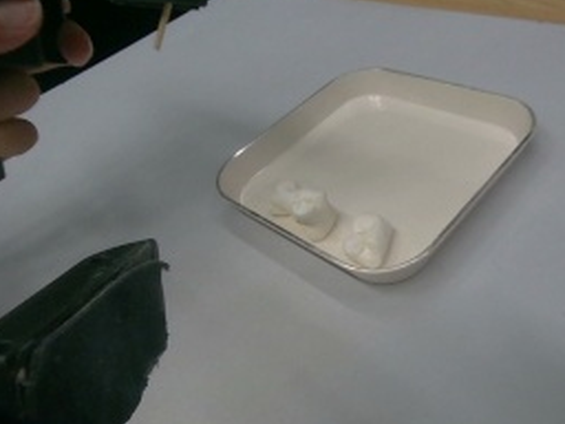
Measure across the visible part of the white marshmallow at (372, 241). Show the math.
Real span ≈ 2.0 cm
Edge pixels: (348, 234), (386, 246)
Span in pixels = √((386 − 348)² + (246 − 234)²) = 40 px
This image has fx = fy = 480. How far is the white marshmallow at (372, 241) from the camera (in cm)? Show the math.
Distance = focal length × real span ÷ span in pixels = 480 × 2.0 ÷ 40 = 24.0 cm
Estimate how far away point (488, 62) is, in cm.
35.1
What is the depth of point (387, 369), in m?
0.202
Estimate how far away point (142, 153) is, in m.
0.369
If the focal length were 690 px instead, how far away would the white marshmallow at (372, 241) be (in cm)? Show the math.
Distance = focal length × real span ÷ span in pixels = 690 × 2.0 ÷ 40 = 34.5 cm
